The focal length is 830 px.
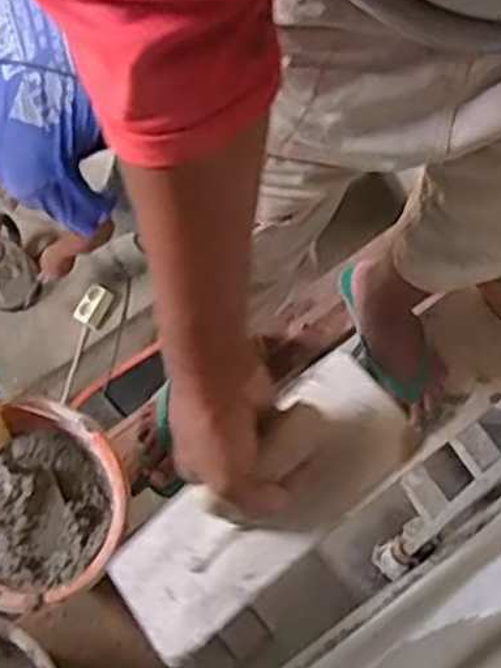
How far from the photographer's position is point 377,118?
0.596 m

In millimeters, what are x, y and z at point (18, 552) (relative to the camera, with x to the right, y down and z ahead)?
(-289, 273, 1033)

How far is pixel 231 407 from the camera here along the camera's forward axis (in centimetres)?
54.3

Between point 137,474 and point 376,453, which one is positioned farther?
point 137,474

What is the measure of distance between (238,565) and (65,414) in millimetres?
478

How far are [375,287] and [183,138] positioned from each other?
0.695m

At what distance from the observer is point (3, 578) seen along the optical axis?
102.2 centimetres

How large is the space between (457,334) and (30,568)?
681mm

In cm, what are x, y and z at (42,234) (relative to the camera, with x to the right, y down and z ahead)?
(-54.9, -25.8, 229.3)

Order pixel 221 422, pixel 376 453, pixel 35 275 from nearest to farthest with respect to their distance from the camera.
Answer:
pixel 221 422 < pixel 376 453 < pixel 35 275

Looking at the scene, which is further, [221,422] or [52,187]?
[52,187]

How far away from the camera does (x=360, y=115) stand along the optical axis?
59.4cm

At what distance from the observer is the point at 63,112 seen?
5.227 feet

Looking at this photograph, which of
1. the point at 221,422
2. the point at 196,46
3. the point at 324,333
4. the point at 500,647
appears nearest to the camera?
the point at 196,46

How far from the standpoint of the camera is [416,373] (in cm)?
112.2

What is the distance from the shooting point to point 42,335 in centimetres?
231.7

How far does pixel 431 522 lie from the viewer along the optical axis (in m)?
2.110

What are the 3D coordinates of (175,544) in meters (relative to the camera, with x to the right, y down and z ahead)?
(-0.061, 0.170, 0.661)

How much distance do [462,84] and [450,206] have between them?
0.709ft

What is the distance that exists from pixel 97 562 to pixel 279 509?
17.84 inches

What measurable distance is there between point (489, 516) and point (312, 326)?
130.7 cm

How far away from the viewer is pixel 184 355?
514 mm

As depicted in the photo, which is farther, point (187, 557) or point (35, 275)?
point (35, 275)
